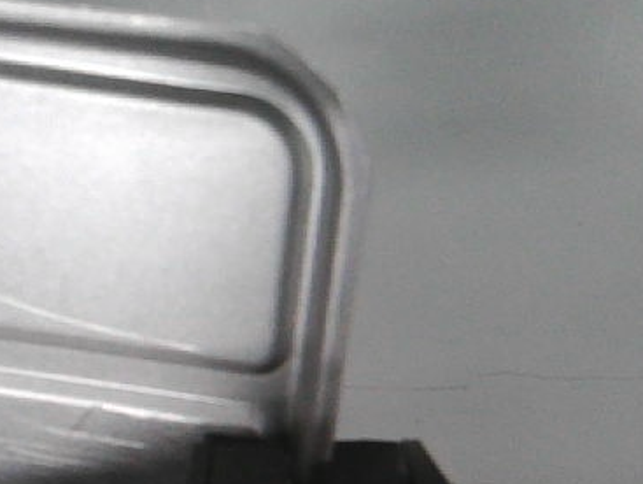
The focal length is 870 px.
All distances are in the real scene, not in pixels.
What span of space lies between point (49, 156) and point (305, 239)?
36mm

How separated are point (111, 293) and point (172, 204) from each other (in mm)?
16

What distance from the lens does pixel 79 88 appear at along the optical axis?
11.4 cm

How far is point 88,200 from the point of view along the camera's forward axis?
117 mm

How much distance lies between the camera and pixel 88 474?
124 millimetres

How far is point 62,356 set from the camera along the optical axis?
0.12 m

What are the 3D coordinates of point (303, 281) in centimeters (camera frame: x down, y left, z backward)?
(0.5, 0.2, -11.7)

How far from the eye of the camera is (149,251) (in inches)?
4.62

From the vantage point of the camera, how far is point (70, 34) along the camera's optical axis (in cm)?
11.0

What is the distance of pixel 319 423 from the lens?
0.11 m

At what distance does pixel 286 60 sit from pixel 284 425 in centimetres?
4.8

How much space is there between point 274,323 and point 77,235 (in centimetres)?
2.9

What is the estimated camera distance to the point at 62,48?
0.11m

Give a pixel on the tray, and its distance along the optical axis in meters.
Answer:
(2, 192), 0.117 meters

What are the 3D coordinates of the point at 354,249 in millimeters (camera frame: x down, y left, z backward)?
(1, -4, -116)
